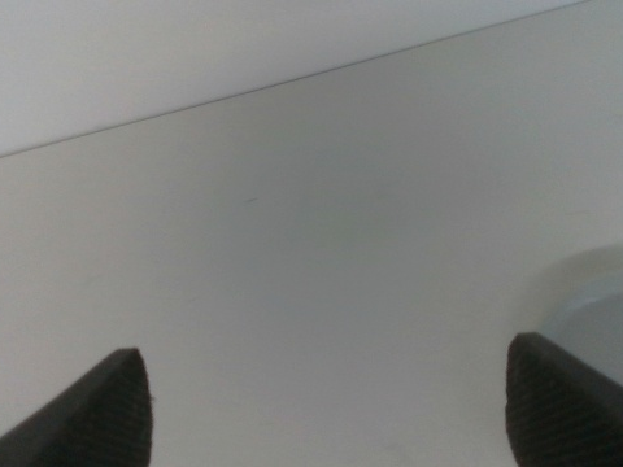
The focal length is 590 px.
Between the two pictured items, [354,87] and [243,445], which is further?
[354,87]

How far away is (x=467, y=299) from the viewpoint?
18.22 inches

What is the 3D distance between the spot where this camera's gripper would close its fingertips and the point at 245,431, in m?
0.331

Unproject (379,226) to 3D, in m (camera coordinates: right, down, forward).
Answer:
(0.058, -0.006, 0.498)

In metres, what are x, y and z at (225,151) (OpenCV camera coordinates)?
(-0.080, -0.076, 0.543)

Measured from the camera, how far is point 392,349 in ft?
1.470

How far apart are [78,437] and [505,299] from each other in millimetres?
418

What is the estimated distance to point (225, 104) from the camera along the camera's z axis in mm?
567

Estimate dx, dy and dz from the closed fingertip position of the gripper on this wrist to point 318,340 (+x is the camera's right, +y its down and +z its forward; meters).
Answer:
(0.001, 0.052, 0.335)

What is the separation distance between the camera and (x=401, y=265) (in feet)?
1.574

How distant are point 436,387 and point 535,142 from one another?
24.5cm

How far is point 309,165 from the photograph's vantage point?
1.740 ft

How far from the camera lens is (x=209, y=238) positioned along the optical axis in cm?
50.3

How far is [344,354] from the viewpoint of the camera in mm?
449

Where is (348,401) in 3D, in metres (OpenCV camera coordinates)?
(0.027, 0.124, 0.433)

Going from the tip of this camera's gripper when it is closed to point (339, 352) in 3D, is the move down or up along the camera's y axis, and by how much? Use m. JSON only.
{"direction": "down", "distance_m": 0.060}

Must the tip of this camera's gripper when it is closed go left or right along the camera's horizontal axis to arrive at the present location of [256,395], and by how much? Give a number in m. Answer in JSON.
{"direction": "left", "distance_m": 0.046}

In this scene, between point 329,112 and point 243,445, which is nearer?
point 243,445

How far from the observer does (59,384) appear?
45.3 cm

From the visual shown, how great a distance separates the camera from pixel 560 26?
1.953 ft

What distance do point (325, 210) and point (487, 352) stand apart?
0.175m

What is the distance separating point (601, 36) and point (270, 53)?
33.3cm

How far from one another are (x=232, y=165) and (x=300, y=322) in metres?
0.164

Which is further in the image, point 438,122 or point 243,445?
point 438,122

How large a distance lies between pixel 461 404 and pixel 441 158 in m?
0.215
